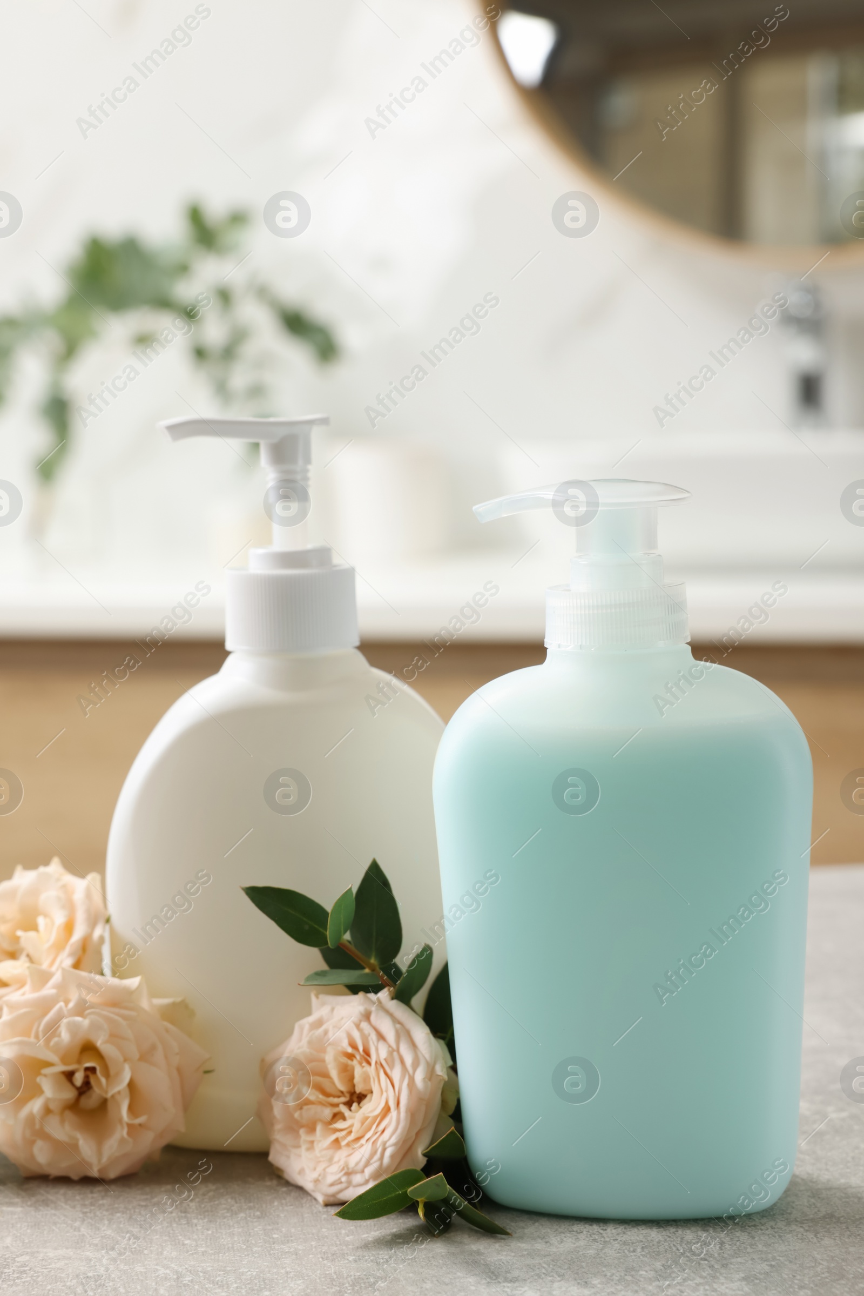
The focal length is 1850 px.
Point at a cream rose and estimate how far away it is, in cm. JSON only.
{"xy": [354, 1094], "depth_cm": 44.1}
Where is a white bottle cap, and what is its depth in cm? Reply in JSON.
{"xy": [291, 566], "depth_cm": 46.7}
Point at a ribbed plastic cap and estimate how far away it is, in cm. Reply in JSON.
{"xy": [609, 565], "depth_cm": 43.6}
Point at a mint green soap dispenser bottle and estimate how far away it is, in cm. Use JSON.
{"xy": [626, 900], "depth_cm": 42.2}
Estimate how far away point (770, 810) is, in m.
0.423
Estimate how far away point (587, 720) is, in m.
0.421
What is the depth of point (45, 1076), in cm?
44.3
